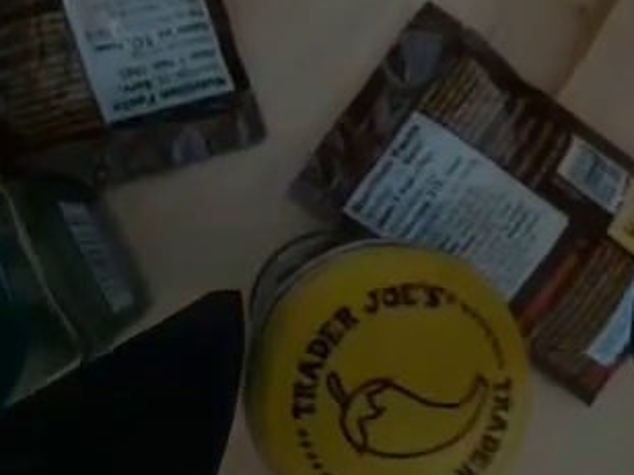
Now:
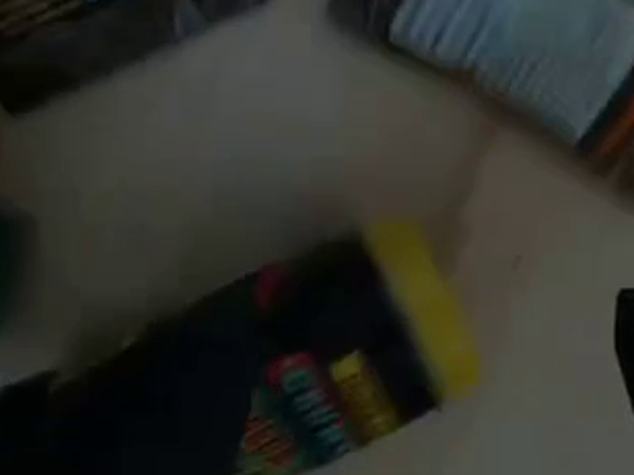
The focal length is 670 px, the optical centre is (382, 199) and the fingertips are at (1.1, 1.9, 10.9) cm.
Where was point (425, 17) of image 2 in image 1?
[376, 198]
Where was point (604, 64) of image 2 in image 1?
[523, 250]
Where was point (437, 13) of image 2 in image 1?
[387, 195]
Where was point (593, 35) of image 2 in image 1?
[512, 230]
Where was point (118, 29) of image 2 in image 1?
[128, 149]
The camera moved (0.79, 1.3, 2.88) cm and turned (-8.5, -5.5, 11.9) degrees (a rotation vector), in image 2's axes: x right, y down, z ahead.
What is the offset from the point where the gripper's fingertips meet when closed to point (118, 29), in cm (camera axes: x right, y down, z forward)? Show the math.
Match in image 1: (128, 149)
Lens distortion: small
Without the rotation = (128, 149) rotated by (8.5, 5.5, -11.9) degrees = (180, 98)
Parallax in y = 98 - 29 = 69 px
Pixels from centre = 98 - 199 = -101 px
Depth = (focal length × move down - pixels from centre × move ahead) / parallax = (670 × 1.3 - (-101) × 2.88) / 69 = (871 - (-290.88)) / 69 = 1161.88 / 69 = 16.8 cm
Right of the camera = (x - centre x) × depth / focal length = (118 - 382) × 16.8 / 670 = -6.6 cm
Down from the camera = (y - centre y) × depth / focal length = (29 - 199) × 16.8 / 670 = -4.3 cm
From the fingertips = (right, down, depth) - fingertips = (-6.6, -4.3, 16.8) - (1.1, 1.9, 10.9) = (-7.7, -6.2, 5.9) cm
Would closing now pinch that exact spot? no
